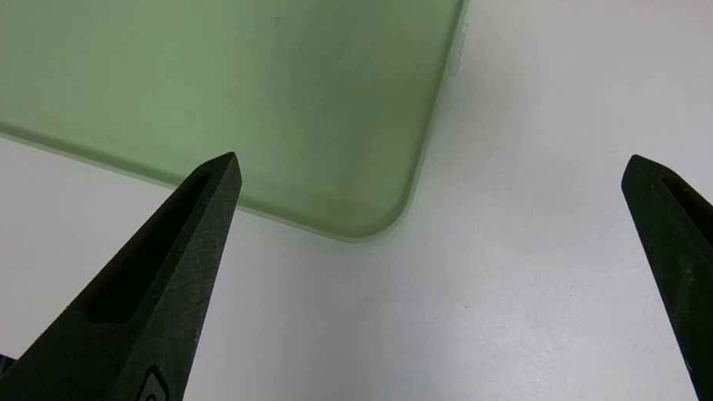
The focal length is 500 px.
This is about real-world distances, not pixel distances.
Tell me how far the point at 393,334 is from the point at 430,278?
0.132 feet

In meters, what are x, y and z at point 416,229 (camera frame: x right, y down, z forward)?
(0.036, 0.017, 0.297)

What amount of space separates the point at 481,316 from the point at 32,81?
1.057 feet

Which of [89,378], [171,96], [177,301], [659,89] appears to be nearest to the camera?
[89,378]

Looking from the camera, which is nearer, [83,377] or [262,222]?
[83,377]

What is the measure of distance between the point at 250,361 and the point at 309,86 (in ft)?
0.57

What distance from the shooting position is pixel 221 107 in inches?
12.41

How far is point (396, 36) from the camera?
29.7 centimetres

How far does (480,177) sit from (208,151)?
16.6 centimetres

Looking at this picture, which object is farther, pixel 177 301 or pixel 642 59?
pixel 642 59

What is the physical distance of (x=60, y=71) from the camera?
33.3 cm

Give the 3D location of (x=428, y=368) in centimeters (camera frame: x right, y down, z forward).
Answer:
(4.3, 9.9, 29.7)

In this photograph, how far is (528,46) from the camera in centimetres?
28.4

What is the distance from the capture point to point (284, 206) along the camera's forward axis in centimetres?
31.0

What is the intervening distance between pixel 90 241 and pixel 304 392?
0.550ft

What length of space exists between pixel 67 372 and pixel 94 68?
312mm

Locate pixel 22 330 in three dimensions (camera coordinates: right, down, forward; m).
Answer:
(-0.218, 0.085, 0.341)

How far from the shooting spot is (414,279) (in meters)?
0.30

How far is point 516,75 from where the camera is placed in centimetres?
28.6

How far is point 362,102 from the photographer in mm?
301

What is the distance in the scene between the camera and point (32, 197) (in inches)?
13.34

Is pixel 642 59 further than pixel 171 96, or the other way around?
pixel 171 96

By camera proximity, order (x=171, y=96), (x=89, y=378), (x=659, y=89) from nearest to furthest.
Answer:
(x=89, y=378) → (x=659, y=89) → (x=171, y=96)
